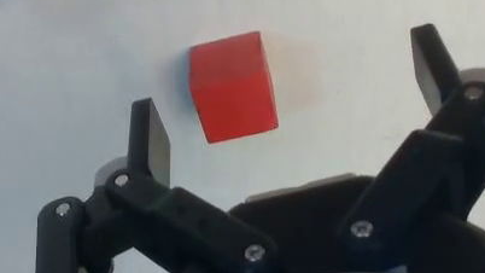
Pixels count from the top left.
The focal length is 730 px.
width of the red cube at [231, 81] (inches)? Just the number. 2.0
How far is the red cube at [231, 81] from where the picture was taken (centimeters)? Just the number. 46.5
